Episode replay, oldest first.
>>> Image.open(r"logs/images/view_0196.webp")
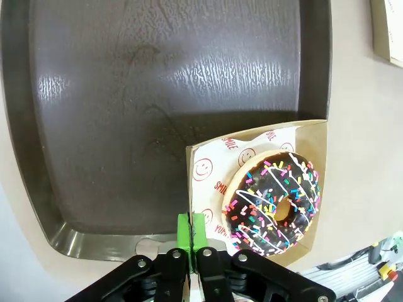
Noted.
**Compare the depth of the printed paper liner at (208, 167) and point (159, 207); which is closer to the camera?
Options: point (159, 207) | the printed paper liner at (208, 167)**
the printed paper liner at (208, 167)

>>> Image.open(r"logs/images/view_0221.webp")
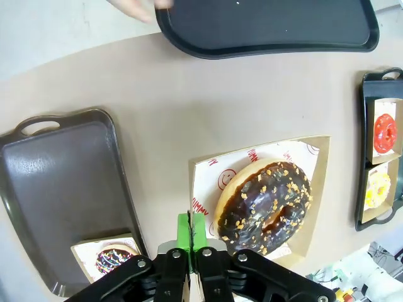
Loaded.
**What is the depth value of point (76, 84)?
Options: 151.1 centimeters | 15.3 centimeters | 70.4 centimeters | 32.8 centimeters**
32.8 centimeters

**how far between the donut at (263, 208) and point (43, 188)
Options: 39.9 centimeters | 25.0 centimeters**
39.9 centimeters

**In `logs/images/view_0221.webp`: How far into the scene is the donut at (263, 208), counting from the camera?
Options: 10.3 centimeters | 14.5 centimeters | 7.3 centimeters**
14.5 centimeters

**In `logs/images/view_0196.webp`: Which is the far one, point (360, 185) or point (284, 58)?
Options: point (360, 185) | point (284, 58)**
point (360, 185)

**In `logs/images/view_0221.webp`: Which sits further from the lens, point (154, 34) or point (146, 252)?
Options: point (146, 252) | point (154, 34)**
point (146, 252)

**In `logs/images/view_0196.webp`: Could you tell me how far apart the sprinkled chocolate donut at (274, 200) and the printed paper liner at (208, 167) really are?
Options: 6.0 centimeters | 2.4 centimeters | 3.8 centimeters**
6.0 centimeters

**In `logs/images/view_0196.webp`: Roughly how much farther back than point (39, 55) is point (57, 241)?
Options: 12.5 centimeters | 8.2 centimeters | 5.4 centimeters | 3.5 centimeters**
5.4 centimeters

